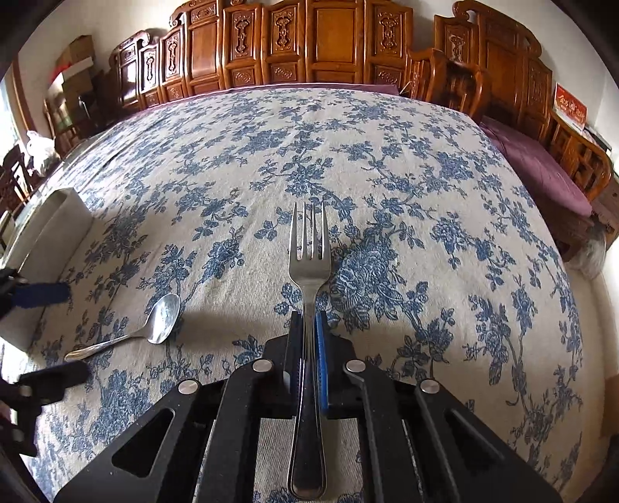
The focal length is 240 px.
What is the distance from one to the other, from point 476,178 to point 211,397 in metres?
0.305

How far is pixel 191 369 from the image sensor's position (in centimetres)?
11.5

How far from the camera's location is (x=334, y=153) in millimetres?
235

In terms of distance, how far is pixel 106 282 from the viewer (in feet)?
0.498

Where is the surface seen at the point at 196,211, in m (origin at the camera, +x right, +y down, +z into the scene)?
(-0.099, -0.044, 0.192)

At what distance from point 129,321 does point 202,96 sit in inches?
49.30

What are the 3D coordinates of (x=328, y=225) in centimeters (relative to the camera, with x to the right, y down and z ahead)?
(1.5, -2.6, 17.3)

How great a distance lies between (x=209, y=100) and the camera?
17.35 inches

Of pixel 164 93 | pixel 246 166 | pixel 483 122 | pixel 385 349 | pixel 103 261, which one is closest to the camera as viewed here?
pixel 385 349

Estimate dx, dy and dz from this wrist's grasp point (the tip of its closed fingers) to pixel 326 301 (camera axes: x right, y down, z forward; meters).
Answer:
(0.009, -0.013, 0.009)

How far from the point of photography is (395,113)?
1.055ft

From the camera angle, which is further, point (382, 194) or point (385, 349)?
point (382, 194)

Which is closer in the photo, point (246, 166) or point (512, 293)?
point (512, 293)

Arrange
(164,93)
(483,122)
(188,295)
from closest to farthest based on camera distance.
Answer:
(188,295), (483,122), (164,93)

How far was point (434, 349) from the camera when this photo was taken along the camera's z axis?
4.56 inches

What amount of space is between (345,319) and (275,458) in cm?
8.6

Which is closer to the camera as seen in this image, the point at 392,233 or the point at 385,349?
the point at 385,349

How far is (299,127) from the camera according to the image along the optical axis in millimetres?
282

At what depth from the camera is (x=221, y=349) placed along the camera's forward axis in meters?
0.122

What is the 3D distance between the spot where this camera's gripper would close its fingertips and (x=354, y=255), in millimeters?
57

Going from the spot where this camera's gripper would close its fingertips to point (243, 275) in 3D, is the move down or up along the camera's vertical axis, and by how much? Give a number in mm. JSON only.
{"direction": "up", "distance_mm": 27}

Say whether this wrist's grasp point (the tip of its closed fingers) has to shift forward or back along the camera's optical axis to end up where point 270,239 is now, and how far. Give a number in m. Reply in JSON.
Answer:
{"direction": "forward", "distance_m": 0.039}

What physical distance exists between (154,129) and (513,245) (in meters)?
0.620

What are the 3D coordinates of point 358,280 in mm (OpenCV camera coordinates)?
(31, 12, 145)

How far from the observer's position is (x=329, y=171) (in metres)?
0.214

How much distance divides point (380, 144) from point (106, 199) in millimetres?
363

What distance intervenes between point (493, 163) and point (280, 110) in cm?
34.2
